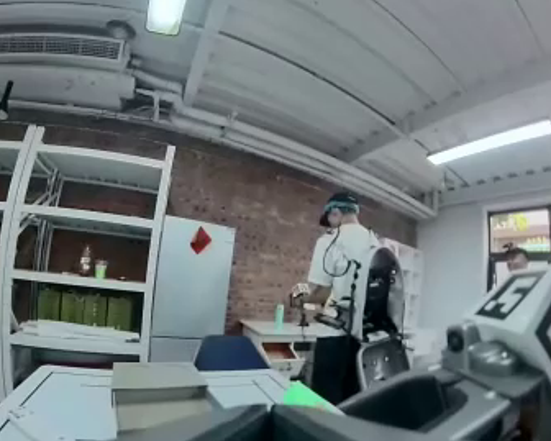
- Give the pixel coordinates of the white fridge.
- (x=191, y=281)
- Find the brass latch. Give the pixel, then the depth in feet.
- not visible
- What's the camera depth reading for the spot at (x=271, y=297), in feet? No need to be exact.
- ~8 feet
